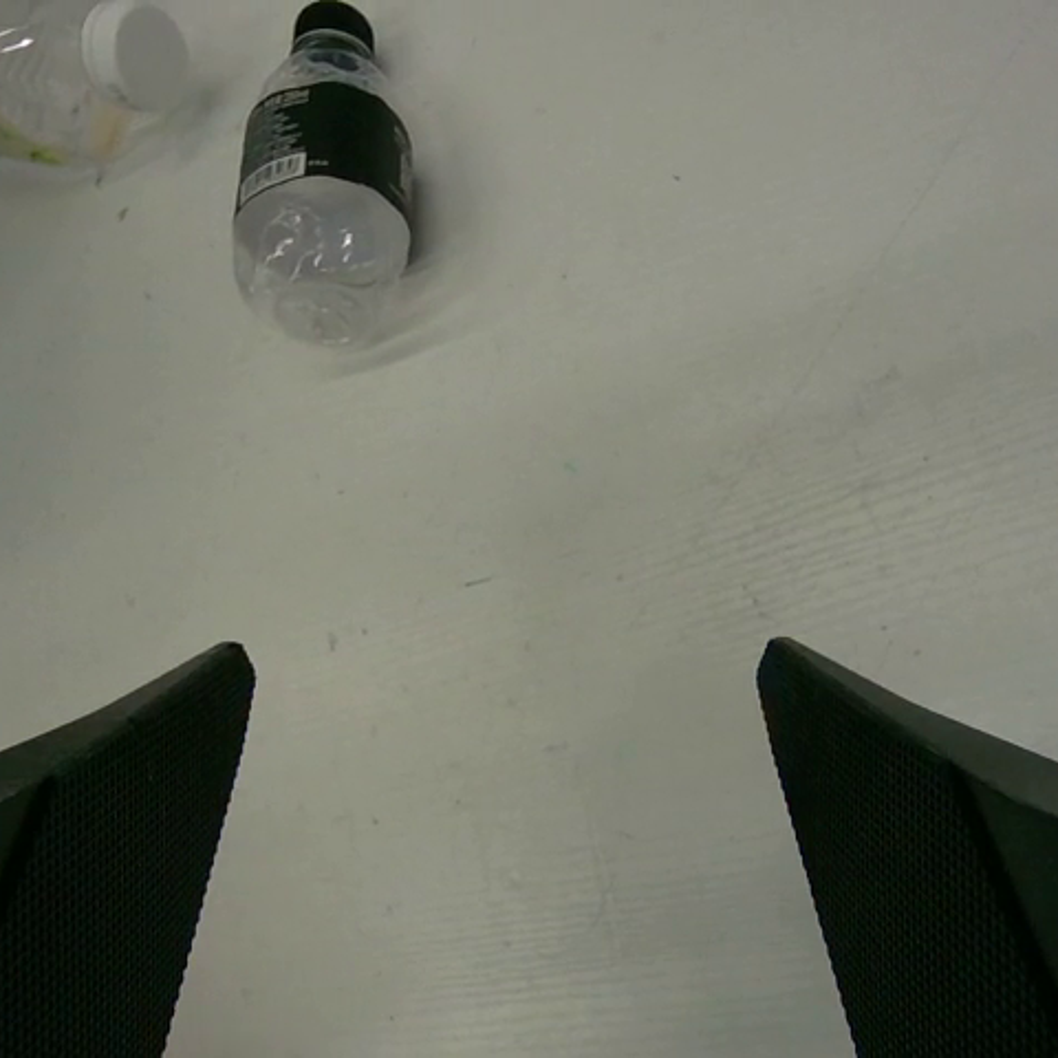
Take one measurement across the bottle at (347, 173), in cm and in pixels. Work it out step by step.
Real span ≈ 5.8 cm
Opposite edges: (241, 173), (411, 173)
Apparent span = 411 − 241 = 170 px
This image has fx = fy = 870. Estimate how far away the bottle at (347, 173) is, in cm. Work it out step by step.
Distance = focal length × real span ÷ apparent span = 870 × 5.8 ÷ 170 = 29.7 cm
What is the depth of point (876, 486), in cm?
26.4
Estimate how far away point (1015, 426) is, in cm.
25.2
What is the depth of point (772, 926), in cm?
25.9
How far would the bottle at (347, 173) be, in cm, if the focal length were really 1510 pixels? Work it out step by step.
Distance = focal length × real span ÷ apparent span = 1510 × 5.8 ÷ 170 = 51.5 cm
